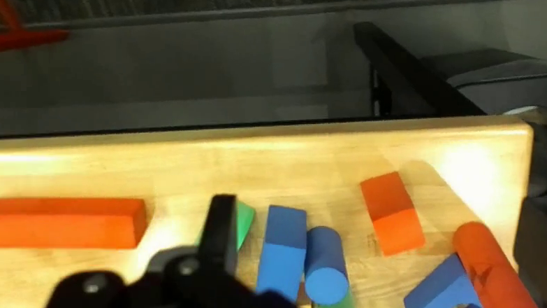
the red block seen at (394, 214) / the upright red cylinder seen at (504, 288) distance	4.0 inches.
the short blue cylinder seen at (324, 263) distance from viewpoint	17.3 inches.
nearest to cam (point (151, 61)|the upright red cylinder seen at (504, 288))	The upright red cylinder seen at (504, 288).
point (506, 182) to the red block seen at (394, 214) depth separation	2.5 inches.
